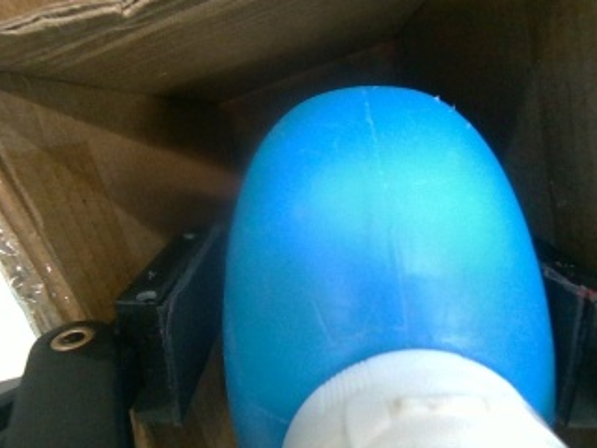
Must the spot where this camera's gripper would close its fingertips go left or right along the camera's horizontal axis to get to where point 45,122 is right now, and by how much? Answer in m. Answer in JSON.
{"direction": "left", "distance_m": 0.062}

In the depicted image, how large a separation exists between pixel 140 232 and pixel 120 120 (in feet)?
0.116

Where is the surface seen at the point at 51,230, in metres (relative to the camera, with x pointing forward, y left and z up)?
(0.075, 0.045, -0.001)

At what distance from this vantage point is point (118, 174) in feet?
0.328

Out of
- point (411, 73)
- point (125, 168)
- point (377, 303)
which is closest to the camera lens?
point (377, 303)

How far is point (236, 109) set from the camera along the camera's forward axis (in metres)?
0.205

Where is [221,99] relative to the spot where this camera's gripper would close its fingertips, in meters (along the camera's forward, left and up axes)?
(0.078, 0.050, 0.066)

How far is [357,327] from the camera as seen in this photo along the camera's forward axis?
0.063 m

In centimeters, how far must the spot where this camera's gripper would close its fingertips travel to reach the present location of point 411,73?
10.4

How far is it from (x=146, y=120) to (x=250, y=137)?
0.306 ft

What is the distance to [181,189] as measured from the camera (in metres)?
0.137

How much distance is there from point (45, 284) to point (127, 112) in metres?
0.056

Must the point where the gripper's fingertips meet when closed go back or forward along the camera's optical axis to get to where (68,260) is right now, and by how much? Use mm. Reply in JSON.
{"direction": "back", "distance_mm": 36}

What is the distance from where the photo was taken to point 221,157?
0.184 m

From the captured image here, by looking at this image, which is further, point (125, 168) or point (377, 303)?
point (125, 168)

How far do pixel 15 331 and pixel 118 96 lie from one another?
0.247 metres

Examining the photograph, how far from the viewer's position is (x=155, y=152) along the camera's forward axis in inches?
4.84

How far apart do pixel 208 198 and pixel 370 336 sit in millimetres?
110

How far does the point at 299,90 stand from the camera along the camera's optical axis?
0.203m

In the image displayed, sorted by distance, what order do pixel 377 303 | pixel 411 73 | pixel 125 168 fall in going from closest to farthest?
pixel 377 303 < pixel 125 168 < pixel 411 73

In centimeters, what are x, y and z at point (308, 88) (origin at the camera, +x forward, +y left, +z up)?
(20.2, -0.5, 6.7)

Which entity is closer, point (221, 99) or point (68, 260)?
point (68, 260)

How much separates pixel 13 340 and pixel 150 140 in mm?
242

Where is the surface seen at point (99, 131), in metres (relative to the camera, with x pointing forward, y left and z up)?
(0.096, 0.046, 0.021)

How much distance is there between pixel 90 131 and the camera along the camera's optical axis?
0.301 feet

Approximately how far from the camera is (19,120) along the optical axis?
0.235ft
